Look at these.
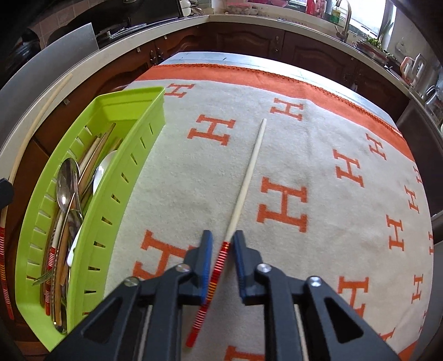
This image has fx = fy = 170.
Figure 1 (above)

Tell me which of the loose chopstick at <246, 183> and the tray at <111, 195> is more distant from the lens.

loose chopstick

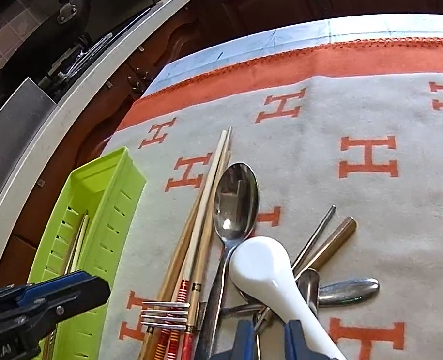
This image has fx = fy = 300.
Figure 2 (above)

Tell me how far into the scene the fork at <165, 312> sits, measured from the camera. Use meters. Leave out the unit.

0.197

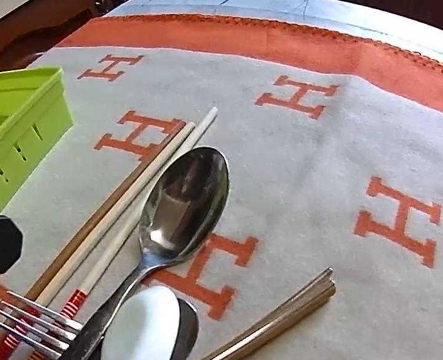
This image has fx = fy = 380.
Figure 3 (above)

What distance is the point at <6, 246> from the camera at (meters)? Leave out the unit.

0.100

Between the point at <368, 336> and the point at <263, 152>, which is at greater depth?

point at <263, 152>

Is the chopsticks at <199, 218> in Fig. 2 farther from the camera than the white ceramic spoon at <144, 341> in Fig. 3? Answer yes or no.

yes

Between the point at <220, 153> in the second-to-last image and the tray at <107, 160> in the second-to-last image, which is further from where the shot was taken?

tray at <107, 160> in the second-to-last image

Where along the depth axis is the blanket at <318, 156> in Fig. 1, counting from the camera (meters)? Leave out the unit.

0.170

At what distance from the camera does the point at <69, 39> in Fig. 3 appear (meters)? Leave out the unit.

0.409

